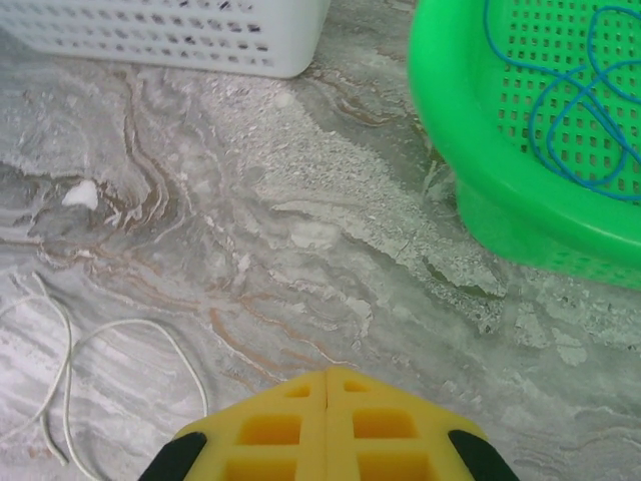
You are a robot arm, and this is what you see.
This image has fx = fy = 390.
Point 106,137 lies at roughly 23.3 centimetres from the camera.
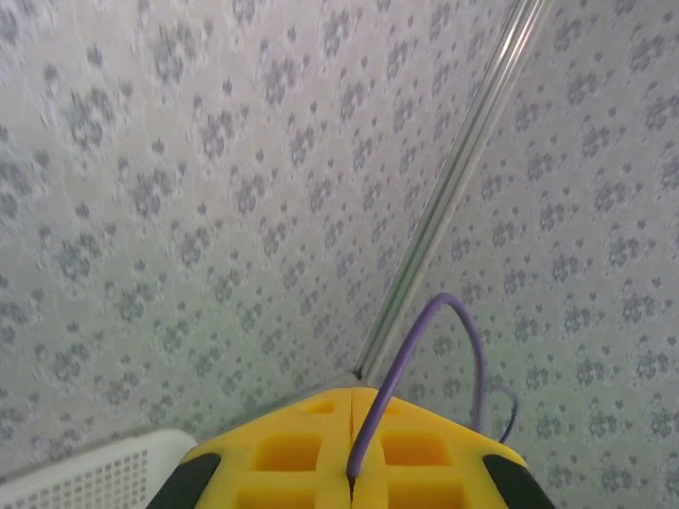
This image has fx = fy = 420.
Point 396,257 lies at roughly 82.7 centimetres from the camera.
